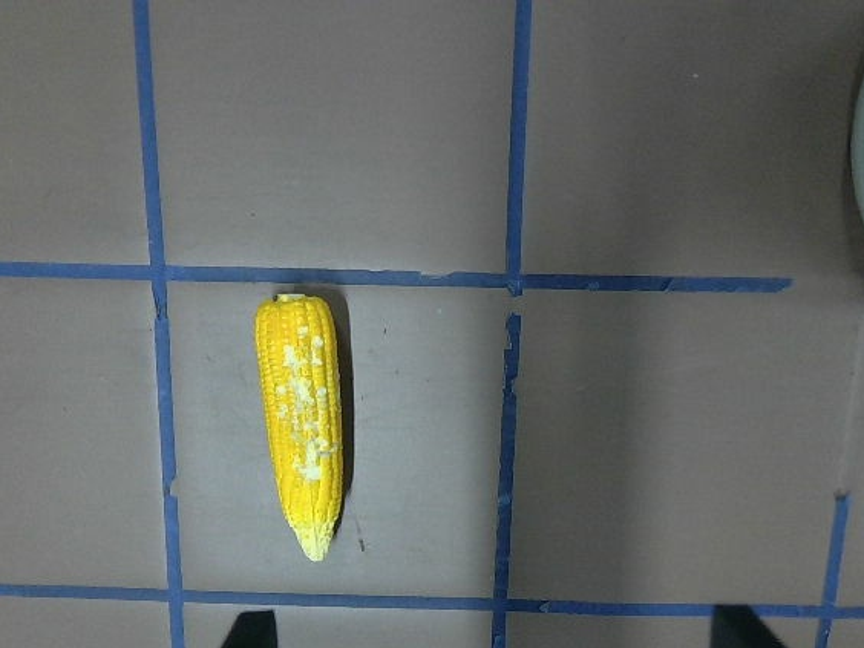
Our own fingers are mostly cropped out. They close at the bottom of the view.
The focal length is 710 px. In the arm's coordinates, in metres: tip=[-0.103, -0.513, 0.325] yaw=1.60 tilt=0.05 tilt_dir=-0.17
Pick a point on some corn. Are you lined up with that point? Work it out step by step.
Corn: at (294, 325)
Going straight down, the gripper lands at: (459, 376)
Error right in the image ≈ -0.101 m
Error up in the image ≈ 0.042 m
Image right, in the arm's axes = (cos(yaw), sin(yaw)) = (cos(1.60), sin(1.60)) = (-0.029, 1.000)
Image up, in the arm's axes = (-sin(yaw), cos(yaw)) = (-1.000, -0.029)
Move = error right × image right + error up × image up = -0.101 × (-0.029, 1.000) + 0.042 × (-1.000, -0.029) = (-0.039, -0.102) m
Goal = tip + move = (-0.103, -0.513) + (-0.039, -0.102) = (-0.142, -0.615) m
Distance to move = √((-0.039)² + (-0.102)²) = 0.109 m
Lined up (within 0.02 m)? 0.109 ≥ 0.02, so no
